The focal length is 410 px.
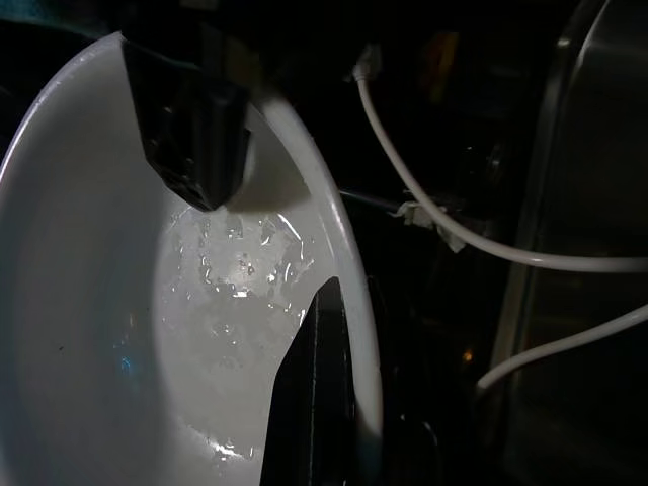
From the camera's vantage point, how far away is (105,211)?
141 millimetres

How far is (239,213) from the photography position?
0.412ft

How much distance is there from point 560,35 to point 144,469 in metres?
0.640

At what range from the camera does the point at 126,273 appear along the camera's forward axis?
0.488ft

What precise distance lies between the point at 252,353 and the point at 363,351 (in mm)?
67

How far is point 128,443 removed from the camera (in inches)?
5.43

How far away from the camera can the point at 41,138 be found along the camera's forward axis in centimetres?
11.6

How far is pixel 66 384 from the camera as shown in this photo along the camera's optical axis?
5.67 inches

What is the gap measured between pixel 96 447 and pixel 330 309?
0.370 feet

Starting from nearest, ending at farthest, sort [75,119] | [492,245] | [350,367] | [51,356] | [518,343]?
[350,367]
[75,119]
[51,356]
[492,245]
[518,343]

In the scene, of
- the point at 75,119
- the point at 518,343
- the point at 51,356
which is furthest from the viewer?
the point at 518,343

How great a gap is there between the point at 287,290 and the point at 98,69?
7.3 cm

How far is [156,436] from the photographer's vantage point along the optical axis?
0.453 feet

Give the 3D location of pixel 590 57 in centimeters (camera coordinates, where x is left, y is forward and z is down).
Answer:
(-31.7, 49.8, -21.7)

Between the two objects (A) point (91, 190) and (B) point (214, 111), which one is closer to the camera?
(B) point (214, 111)

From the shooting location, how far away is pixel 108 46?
9.6 centimetres

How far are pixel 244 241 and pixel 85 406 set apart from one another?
83 mm

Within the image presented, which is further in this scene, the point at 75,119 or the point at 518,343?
the point at 518,343

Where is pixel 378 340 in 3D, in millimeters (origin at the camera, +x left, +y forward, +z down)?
(-9, 69, 17)

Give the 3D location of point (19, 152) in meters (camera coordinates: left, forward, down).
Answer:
(0.086, 0.117, -0.024)

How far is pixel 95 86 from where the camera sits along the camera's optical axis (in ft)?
0.344

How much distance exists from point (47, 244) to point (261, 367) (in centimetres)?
8.3

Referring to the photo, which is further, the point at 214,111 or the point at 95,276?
the point at 95,276
